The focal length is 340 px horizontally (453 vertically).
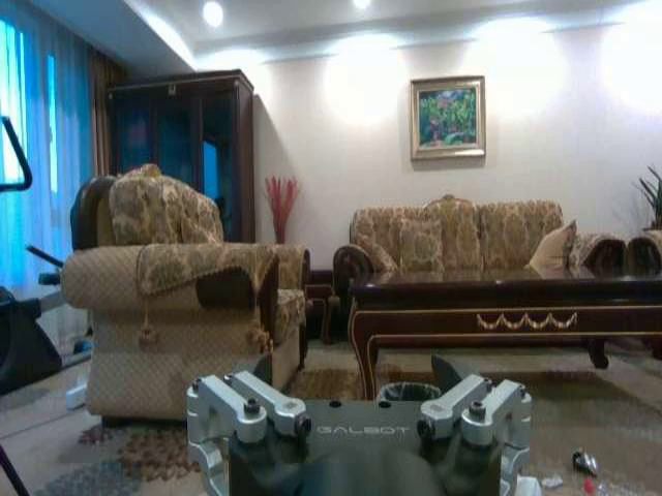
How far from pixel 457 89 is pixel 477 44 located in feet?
1.38

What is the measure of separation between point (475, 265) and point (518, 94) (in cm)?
151.6

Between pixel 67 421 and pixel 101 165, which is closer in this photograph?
pixel 67 421

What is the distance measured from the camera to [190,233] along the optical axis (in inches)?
77.00

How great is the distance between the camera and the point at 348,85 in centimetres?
372.9

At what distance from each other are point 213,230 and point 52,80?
2429 millimetres

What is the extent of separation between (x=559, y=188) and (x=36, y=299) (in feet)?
15.17

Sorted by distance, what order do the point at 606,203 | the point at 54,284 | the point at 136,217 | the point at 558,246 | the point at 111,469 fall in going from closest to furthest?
1. the point at 111,469
2. the point at 136,217
3. the point at 54,284
4. the point at 558,246
5. the point at 606,203

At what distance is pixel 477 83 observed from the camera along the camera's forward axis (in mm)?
3535

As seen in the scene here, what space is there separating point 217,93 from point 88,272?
2.38 metres

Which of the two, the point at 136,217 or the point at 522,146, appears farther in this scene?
the point at 522,146

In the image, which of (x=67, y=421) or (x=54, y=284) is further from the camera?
(x=54, y=284)

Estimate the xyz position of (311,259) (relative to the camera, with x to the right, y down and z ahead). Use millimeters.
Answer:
(-272, 94, 3718)

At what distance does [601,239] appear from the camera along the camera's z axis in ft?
8.12

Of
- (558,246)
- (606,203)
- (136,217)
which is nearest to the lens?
(136,217)

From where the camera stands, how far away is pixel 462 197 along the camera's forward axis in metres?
3.58

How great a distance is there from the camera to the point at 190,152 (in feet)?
11.74

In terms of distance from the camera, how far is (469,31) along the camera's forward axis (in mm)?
3576

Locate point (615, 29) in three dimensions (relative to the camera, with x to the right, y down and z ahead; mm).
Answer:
(2868, -1681, 3400)

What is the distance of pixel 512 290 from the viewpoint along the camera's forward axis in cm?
157.9

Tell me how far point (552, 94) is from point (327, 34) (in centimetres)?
245.7

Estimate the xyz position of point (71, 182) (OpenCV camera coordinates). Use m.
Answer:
(-2.751, -0.512, 3.426)

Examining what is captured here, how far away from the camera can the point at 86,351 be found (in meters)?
2.78
